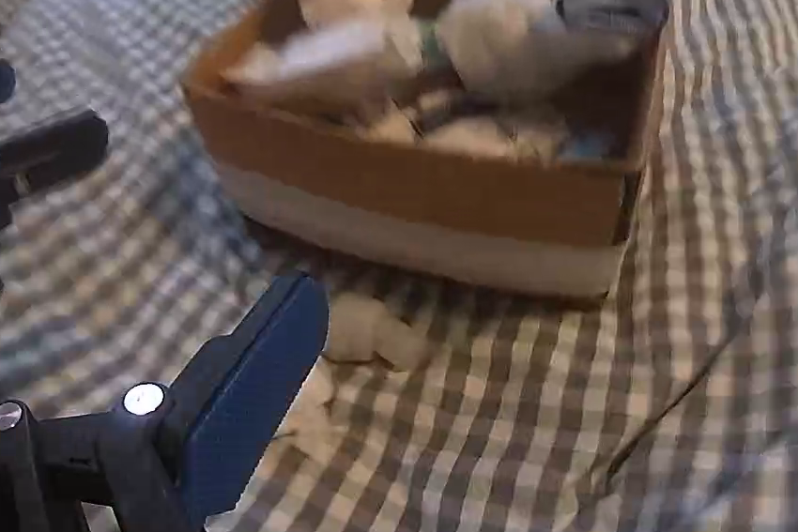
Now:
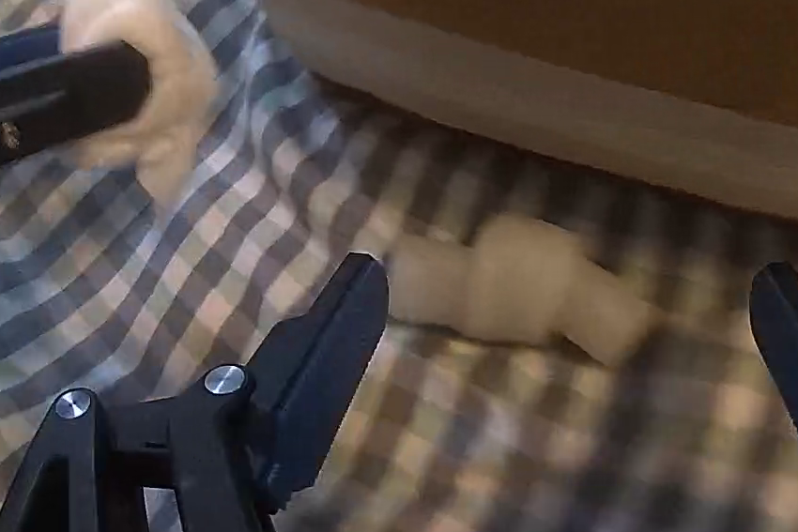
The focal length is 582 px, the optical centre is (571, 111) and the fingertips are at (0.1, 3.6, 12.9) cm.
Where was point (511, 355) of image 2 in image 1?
[351, 366]
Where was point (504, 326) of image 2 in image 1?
[347, 352]
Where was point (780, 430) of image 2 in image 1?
[502, 398]
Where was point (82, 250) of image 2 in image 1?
[82, 285]
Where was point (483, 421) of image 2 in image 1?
[339, 396]
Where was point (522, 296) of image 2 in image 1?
[354, 336]
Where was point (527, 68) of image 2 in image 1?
[356, 211]
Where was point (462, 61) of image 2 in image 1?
[327, 208]
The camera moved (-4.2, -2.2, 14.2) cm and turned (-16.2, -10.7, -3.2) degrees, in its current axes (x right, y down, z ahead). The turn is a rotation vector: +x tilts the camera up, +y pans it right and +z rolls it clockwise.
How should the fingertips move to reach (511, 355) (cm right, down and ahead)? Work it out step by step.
In image 1: (351, 366)
Lens distortion: too large to triangulate
Depth by eye ≈ 13.6 cm
Right of the camera ≈ -1.5 cm
Down from the camera ≈ 6.1 cm
Offset = (right, down, depth) - fingertips = (-1.5, 6.1, 13.6) - (0.1, 3.6, 12.9) = (-1.6, 2.5, 0.7) cm
Between the fingers? no
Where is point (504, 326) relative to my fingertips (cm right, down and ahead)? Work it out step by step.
In image 1: (347, 352)
Lens distortion: too large to triangulate
Depth by eye ≈ 13.0 cm
Right of the camera ≈ -1.6 cm
Down from the camera ≈ 5.1 cm
Offset = (right, down, depth) - fingertips = (-1.6, 5.1, 13.0) - (0.1, 3.6, 12.9) = (-1.7, 1.5, 0.1) cm
Between the fingers? maybe
